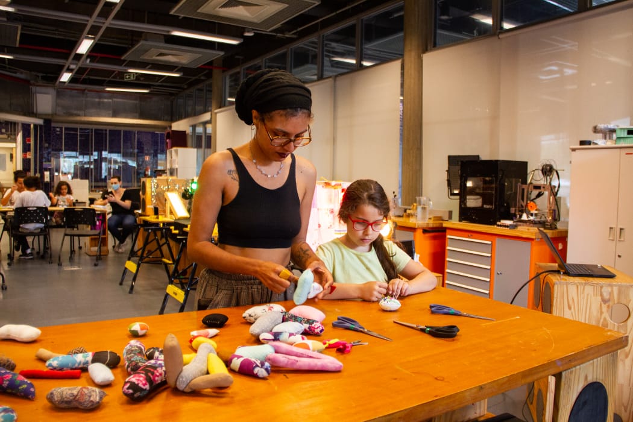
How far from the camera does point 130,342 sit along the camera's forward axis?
121 centimetres

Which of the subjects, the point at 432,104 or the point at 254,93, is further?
the point at 432,104

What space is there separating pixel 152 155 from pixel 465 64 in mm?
13544

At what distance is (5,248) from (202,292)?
9347mm

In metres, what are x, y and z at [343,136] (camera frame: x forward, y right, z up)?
(8.05, 0.43, 1.18)

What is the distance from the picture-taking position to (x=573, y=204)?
415 cm

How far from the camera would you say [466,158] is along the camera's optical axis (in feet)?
19.0

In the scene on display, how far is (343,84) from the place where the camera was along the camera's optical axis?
7.98 meters

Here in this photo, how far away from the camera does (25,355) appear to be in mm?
1187

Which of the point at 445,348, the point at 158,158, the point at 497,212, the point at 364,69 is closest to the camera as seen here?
the point at 445,348

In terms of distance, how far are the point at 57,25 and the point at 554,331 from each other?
10424 millimetres

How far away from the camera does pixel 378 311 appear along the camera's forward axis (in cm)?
170

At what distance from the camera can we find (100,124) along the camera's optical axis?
15.8 m

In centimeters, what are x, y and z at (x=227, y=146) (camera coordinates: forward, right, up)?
(1149, -201, 145)

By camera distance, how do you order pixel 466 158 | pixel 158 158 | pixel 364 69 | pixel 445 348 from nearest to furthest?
pixel 445 348
pixel 466 158
pixel 364 69
pixel 158 158

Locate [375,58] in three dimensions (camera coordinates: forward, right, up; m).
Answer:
(7.58, 0.89, 2.28)

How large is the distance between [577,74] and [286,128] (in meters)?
4.23

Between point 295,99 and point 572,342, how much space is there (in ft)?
3.55

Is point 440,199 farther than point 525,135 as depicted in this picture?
Yes

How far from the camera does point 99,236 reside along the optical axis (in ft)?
26.0

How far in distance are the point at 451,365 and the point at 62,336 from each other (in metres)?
1.00

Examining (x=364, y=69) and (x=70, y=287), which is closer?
(x=70, y=287)

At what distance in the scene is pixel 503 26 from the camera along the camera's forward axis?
18.6 feet
